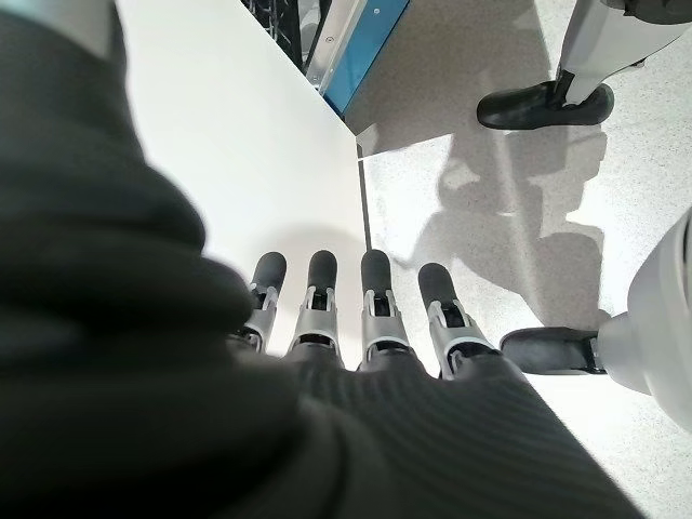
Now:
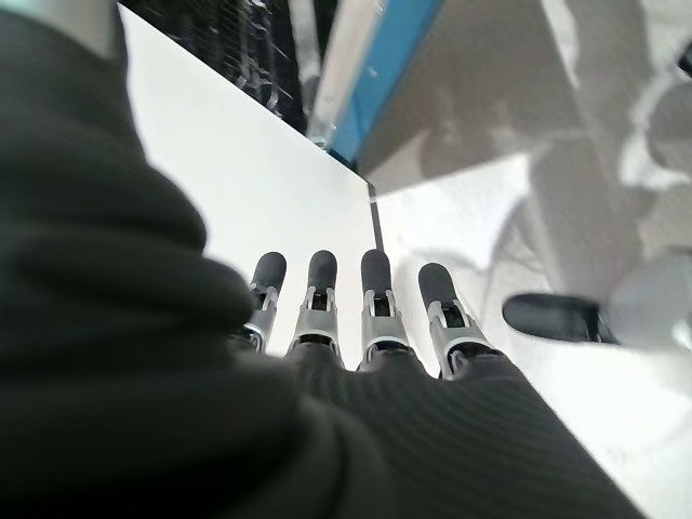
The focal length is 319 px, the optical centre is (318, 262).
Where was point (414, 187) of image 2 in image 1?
[400, 150]
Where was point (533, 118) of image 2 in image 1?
[512, 87]
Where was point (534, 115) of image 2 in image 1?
[514, 84]
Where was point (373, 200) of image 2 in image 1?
[360, 159]
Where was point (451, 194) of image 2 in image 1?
[434, 156]
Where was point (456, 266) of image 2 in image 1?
[435, 223]
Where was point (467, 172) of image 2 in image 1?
[450, 136]
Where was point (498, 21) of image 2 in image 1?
out of view
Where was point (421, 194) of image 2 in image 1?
[406, 155]
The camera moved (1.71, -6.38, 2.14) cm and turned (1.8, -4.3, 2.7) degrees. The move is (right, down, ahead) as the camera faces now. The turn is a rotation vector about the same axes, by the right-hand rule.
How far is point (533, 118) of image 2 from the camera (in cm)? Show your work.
Same point in image 1: (512, 87)
Lens distortion: small
With the camera's turn undone = (512, 87) rotated by (-1.8, 4.3, -2.7) degrees = (534, 82)
Disparity in y = 82 − 118 = -36 px
Pixels from centre = 82 − 262 = -180 px
Depth = (focal length × move down − pixels from centre × move ahead) ÷ disparity = (319 × (-6.38) − (-180) × 2.14) ÷ (-36) = (-2035.22 − (-385.2)) ÷ (-36) = -1650.02 ÷ (-36) = 45.8 cm
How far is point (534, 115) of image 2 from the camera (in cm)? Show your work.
Same point in image 1: (514, 84)
Lens distortion: small
With the camera's turn undone = (514, 84) rotated by (-1.8, 4.3, -2.7) degrees = (536, 79)
Disparity in y = 79 − 115 = -36 px
Pixels from centre = 79 − 262 = -183 px
Depth = (focal length × move down − pixels from centre × move ahead) ÷ disparity = (319 × (-6.38) − (-183) × 2.14) ÷ (-36) = (-2035.22 − (-391.62)) ÷ (-36) = -1643.6 ÷ (-36) = 45.7 cm
